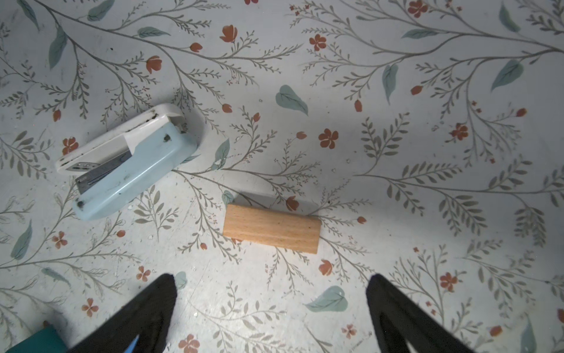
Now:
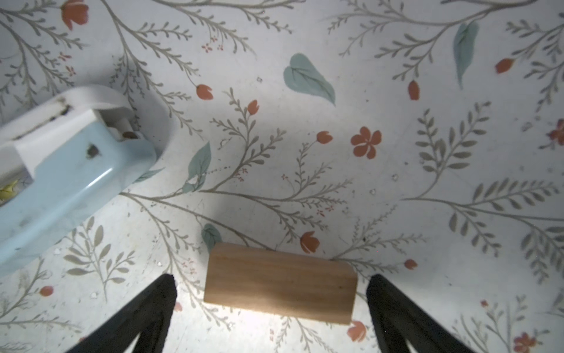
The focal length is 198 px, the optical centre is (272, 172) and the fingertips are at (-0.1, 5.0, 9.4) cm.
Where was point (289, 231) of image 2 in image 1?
[278, 195]
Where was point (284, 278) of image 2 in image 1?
[273, 220]
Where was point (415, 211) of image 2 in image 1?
[362, 183]
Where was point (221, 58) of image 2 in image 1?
[237, 88]
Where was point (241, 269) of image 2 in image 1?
[246, 214]
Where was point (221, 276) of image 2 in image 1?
[233, 218]
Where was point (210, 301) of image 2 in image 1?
[226, 234]
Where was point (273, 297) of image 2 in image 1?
[266, 233]
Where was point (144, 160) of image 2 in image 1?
[191, 147]
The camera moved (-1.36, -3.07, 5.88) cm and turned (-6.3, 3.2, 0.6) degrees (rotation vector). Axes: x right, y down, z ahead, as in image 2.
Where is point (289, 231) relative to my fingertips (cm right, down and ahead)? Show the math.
In image 1: (278, 195)
Lens distortion: small
Without the rotation = (278, 195) rotated by (6.3, -3.2, -0.6) degrees = (267, 173)
Disparity in y = 173 - 231 = -58 px
Pixels from centre = 173 - 172 = 1 px
Depth = (focal length * move down - pixels from centre * move ahead) / disparity = (198 * (-3.07) - 1 * 5.88) / (-58) = (-607.86 - 5.88) / (-58) = -613.74 / (-58) = 10.6 cm
Right of the camera ~ 0.9 cm
Down from the camera ~ 2.9 cm
From the fingertips = (right, down, depth) - fingertips = (0.9, 2.9, 10.6) - (-0.1, 5.0, 9.4) = (1.0, -2.1, 1.2) cm
Between the fingers? no
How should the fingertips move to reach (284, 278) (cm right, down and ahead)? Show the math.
In image 1: (273, 220)
Lens distortion: small
Without the rotation = (273, 220) rotated by (6.3, -3.2, -0.6) degrees = (262, 198)
Disparity in y = 198 - 278 = -80 px
Pixels from centre = 198 - 172 = 26 px
Depth = (focal length * move down - pixels from centre * move ahead) / disparity = (198 * (-3.07) - 26 * 5.88) / (-80) = (-607.86 - 152.88) / (-80) = -760.74 / (-80) = 9.5 cm
Right of the camera ~ 0.6 cm
Down from the camera ~ 4.8 cm
From the fingertips = (right, down, depth) - fingertips = (0.6, 4.8, 9.5) - (-0.1, 5.0, 9.4) = (0.7, -0.2, 0.1) cm
Between the fingers? yes
